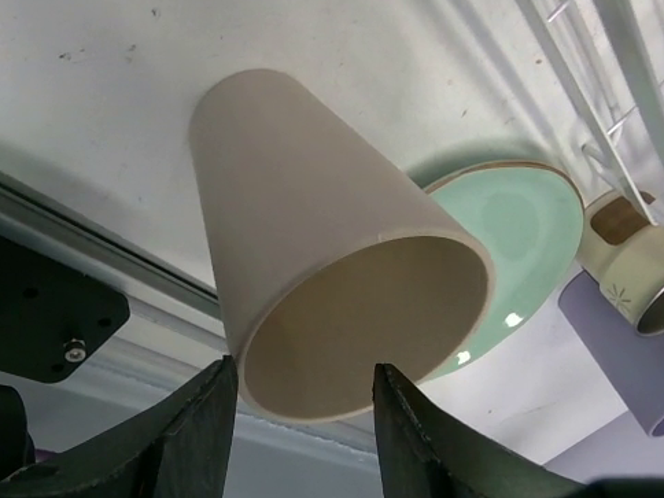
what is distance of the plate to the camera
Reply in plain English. 33 centimetres from the camera.
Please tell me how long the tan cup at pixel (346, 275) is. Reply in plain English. It comes to about 11 centimetres.
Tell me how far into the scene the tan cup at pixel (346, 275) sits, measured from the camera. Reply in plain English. Around 22 centimetres.
